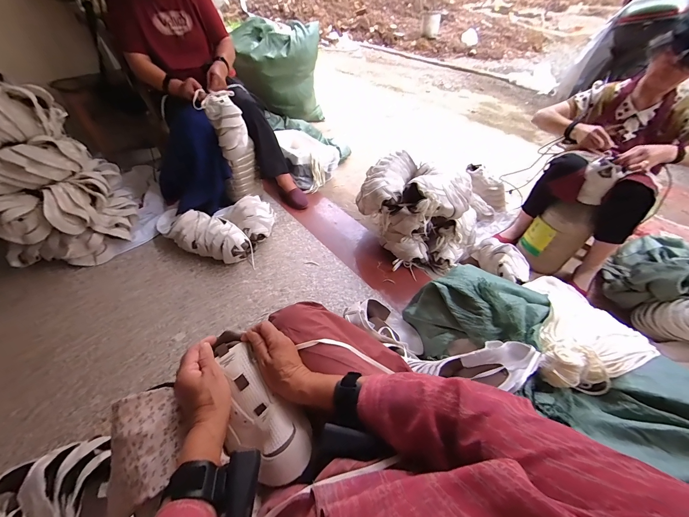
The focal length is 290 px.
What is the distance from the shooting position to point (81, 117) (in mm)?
1365

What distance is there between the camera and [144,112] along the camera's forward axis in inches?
56.87

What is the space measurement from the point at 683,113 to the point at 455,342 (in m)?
1.273

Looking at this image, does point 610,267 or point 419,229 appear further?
point 610,267

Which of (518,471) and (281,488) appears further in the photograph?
(281,488)

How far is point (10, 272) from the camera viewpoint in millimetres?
1077

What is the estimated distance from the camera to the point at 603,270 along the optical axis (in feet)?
4.422

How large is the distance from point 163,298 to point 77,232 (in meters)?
0.403

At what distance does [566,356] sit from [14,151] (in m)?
1.660

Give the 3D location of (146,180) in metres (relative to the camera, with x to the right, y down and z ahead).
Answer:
(-1.027, -0.405, 1.506)

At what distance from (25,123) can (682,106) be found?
7.445 ft

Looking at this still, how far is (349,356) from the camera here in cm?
49.1

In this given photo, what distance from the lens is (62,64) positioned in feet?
4.556

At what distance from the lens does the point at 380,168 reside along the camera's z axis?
112.4cm

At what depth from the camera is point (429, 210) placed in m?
1.006

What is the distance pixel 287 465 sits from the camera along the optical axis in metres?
0.369

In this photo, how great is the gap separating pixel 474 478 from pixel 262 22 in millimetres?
2457

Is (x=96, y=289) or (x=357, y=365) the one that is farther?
(x=96, y=289)

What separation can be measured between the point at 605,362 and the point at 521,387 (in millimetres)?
212

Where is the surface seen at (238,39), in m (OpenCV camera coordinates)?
(-0.715, -1.484, 1.961)

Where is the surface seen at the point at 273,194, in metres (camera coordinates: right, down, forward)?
(-0.357, -0.322, 1.465)

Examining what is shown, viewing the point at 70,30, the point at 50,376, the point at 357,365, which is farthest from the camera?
the point at 70,30

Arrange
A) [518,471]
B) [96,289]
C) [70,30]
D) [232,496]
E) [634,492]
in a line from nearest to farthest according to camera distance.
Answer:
1. [634,492]
2. [518,471]
3. [232,496]
4. [96,289]
5. [70,30]
